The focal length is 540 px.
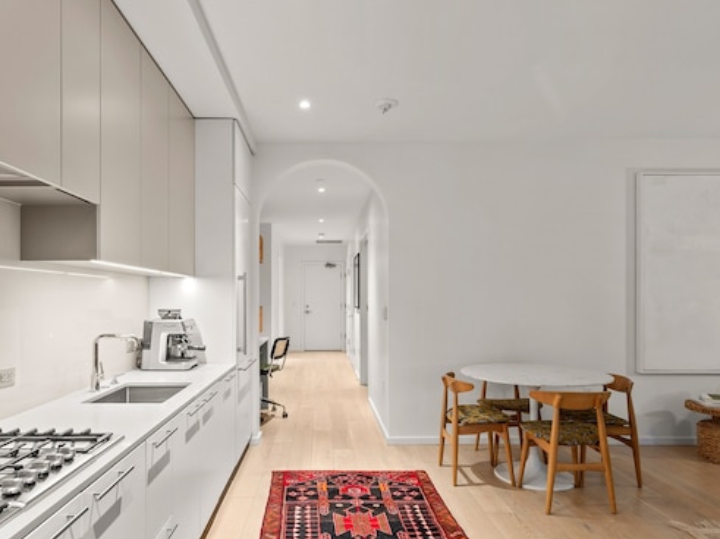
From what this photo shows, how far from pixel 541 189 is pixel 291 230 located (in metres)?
6.24

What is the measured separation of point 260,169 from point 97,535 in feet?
12.7

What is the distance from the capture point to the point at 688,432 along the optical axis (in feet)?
16.6

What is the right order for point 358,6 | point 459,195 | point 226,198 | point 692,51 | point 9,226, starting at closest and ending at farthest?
1. point 9,226
2. point 358,6
3. point 692,51
4. point 226,198
5. point 459,195

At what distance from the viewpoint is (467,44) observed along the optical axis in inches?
122

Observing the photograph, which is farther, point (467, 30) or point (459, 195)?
point (459, 195)

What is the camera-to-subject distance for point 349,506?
3.37 meters

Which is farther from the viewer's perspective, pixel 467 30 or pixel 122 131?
pixel 467 30

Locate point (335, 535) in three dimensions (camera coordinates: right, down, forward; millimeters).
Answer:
(-143, 1488, 2968)

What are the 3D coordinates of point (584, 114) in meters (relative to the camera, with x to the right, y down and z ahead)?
(1.75, -1.22, 4.39)

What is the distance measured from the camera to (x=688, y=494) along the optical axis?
380 centimetres

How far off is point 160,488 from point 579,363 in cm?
407

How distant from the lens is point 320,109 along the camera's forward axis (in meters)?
4.04

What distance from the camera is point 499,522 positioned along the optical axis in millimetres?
3234

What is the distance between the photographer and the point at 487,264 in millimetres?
5007

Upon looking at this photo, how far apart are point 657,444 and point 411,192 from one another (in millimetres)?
3154

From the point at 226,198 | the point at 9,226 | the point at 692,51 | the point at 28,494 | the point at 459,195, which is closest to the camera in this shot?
the point at 28,494

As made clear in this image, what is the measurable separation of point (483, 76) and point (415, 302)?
2.09 metres

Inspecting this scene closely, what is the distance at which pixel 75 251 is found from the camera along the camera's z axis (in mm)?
2121

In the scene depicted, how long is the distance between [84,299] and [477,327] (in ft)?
11.2

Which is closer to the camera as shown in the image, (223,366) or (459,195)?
(223,366)

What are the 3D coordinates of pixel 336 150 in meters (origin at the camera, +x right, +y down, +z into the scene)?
(-0.22, -1.09, 4.92)

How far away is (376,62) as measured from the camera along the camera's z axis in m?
3.28
